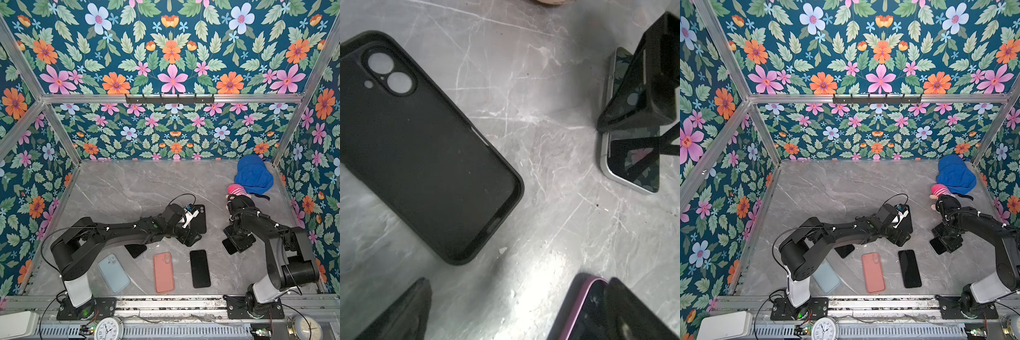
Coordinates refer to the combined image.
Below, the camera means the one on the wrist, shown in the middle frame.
the black case at pixel (403, 147) lateral side relative to the gripper = left
the black case at pixel (403, 147) along-axis offset from the jaw tips (cm) = 7.2
